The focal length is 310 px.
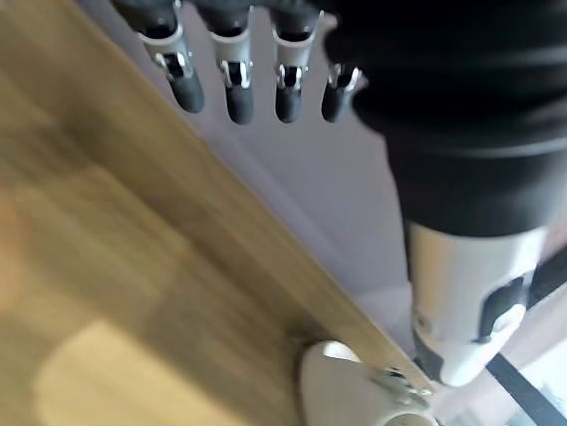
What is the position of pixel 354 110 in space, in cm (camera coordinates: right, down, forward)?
(1.6, -2.3, 7.3)

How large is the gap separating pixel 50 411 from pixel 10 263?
0.065 metres

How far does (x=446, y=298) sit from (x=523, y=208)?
0.038 m

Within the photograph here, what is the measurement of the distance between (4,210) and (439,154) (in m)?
0.180

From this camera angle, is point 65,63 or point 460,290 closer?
point 460,290

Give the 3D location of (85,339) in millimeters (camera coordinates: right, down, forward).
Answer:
(-97, 62, 148)

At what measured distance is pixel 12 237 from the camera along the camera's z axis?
14.1 centimetres

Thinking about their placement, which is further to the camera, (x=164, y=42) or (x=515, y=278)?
(x=164, y=42)

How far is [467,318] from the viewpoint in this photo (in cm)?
9.5

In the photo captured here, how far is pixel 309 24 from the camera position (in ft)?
0.381

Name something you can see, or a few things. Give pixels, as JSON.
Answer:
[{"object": "cream slipper", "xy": [371, 413]}]

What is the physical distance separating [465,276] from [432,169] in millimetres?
35

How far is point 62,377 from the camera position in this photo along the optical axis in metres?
0.131

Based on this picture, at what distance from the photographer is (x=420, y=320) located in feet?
0.353

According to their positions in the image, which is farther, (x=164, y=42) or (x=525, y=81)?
(x=164, y=42)

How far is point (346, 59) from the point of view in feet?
0.218

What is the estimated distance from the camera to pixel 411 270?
0.315 ft

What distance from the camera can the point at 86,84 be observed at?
0.194 metres
